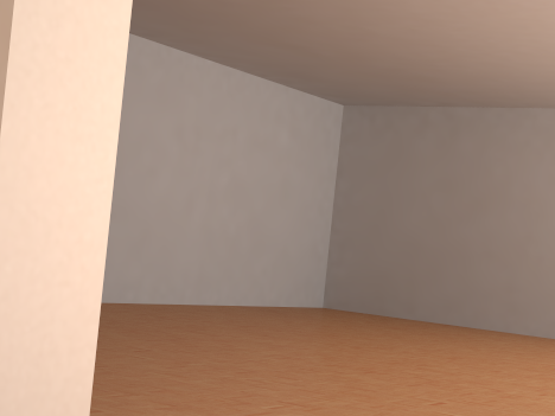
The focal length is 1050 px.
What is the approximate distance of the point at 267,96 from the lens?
61.2ft

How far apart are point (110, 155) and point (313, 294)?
15701 millimetres

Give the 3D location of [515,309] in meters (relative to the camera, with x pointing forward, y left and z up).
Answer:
(18.28, -4.19, -1.80)

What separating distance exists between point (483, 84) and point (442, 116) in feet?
9.12

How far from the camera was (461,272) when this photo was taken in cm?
1895

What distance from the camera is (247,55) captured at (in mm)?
16465

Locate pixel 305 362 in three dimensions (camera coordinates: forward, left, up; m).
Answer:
(10.04, -0.27, -1.48)

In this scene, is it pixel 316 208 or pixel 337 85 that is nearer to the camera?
pixel 337 85

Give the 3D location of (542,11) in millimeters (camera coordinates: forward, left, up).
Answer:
(11698, -2962, 2198)

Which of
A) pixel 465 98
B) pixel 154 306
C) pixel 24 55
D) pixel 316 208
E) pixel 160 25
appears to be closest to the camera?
pixel 24 55

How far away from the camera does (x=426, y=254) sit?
19.4 m

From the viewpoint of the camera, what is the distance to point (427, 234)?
63.7ft

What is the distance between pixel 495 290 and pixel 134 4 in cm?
850

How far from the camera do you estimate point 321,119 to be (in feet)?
66.1

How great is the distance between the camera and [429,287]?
19287 millimetres

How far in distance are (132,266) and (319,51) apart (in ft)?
14.1

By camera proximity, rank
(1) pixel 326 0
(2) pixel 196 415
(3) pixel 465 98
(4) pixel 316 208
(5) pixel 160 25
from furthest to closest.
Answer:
(4) pixel 316 208 > (3) pixel 465 98 > (5) pixel 160 25 > (1) pixel 326 0 > (2) pixel 196 415

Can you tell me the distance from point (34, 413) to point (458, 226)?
15.2 metres

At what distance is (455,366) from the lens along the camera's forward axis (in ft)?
36.2

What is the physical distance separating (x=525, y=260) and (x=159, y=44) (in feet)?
24.0

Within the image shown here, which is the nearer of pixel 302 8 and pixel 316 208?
pixel 302 8

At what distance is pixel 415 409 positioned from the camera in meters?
7.49
